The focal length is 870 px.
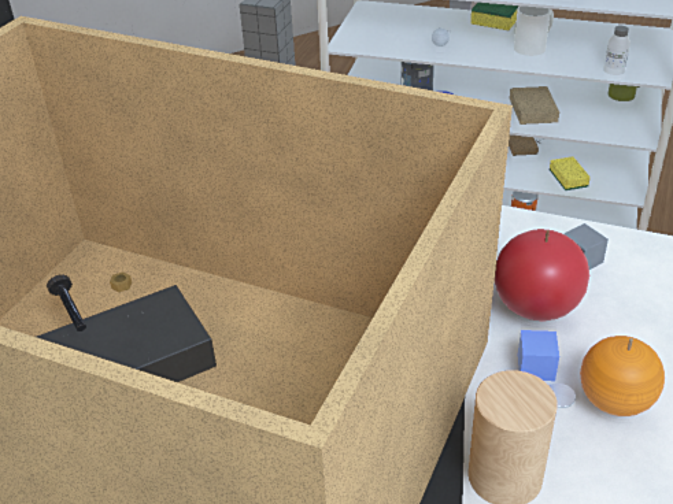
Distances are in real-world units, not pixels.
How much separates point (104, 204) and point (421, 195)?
0.310m

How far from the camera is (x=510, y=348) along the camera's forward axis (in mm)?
700

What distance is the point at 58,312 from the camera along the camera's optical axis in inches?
29.48

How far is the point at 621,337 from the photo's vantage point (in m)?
0.632

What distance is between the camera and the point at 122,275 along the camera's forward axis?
772mm

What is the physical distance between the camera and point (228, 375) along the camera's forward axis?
0.684 meters

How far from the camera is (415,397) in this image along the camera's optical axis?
1.643ft

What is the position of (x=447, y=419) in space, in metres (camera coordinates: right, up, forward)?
(0.079, -0.120, 0.615)

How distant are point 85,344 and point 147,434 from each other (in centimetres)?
28.5

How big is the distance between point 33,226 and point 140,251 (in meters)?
0.096

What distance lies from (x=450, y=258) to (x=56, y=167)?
417 millimetres

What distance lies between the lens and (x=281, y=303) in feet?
2.452

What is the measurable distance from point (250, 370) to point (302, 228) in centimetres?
12.1

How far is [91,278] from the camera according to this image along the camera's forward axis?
0.782m

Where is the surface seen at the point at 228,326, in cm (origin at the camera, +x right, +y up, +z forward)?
(-9.0, -6.2, 72.8)

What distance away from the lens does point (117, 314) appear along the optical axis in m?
0.697

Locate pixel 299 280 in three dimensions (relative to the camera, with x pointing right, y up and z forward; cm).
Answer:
(-3.1, -2.4, 73.8)
